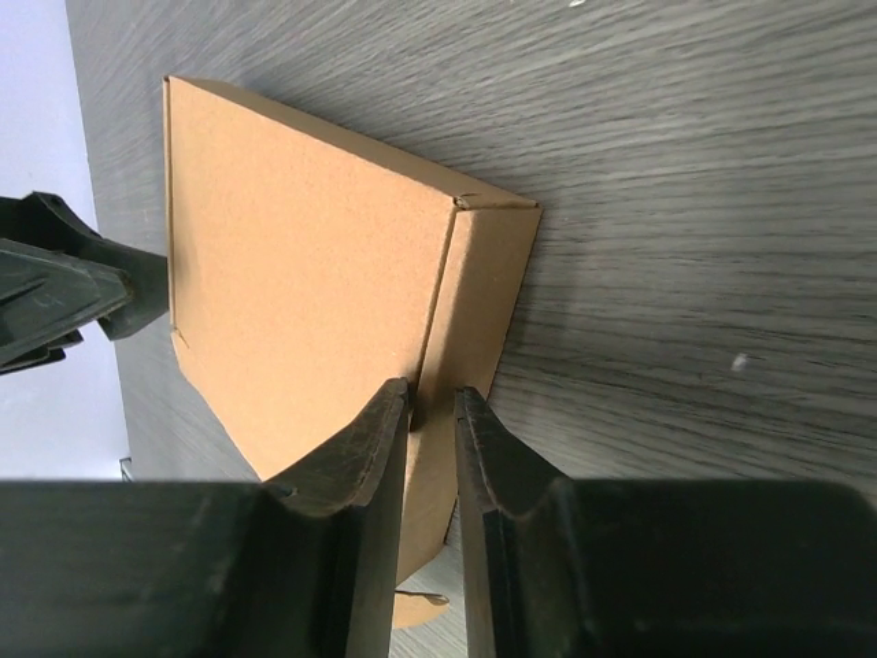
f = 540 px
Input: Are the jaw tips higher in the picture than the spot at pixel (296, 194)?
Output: No.
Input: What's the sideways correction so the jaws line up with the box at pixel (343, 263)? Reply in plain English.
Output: 2.7 cm to the left, roughly.
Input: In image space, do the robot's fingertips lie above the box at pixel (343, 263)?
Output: No.
